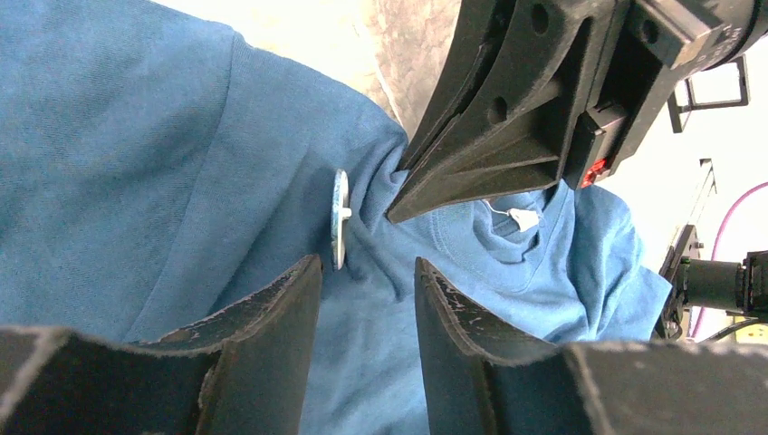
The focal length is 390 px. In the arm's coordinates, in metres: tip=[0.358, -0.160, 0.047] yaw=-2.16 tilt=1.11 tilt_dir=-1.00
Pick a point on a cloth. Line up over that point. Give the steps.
Cloth: pixel (179, 138)
Spot straight below the gripper: (321, 263)
Offset right in the image ≈ -0.061 m
Offset up in the image ≈ 0.045 m
Image right, in the arm's axes = (cos(yaw), sin(yaw)) = (cos(-2.16), sin(-2.16)) = (-0.556, -0.831)
Image up, in the arm's axes = (-sin(yaw), cos(yaw)) = (0.831, -0.556)
Move = offset right × image right + offset up × image up = -0.061 × (-0.556, -0.831) + 0.045 × (0.831, -0.556) = (0.071, 0.026) m
Target = tip + move = (0.358, -0.160) + (0.071, 0.026) = (0.429, -0.134) m
Length of the move = √(0.071² + 0.026²) = 0.076 m
Lined up before the move (within 0.02 m)? 0.076 ≥ 0.02, so no
